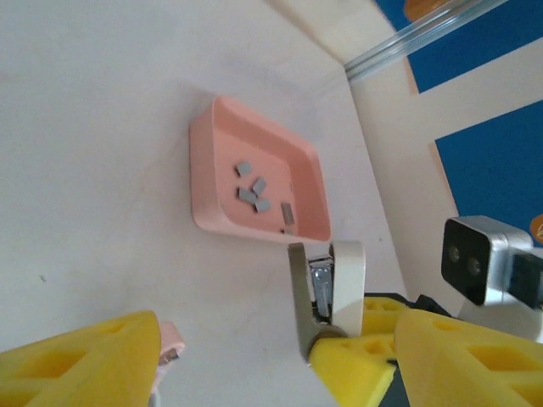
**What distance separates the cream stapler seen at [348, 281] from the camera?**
0.164 m

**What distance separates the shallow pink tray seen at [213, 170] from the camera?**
0.281 m

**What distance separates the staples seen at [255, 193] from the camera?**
0.373 m

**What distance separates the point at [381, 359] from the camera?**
0.152 m

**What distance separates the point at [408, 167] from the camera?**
0.737 m

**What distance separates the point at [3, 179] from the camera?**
0.199 m

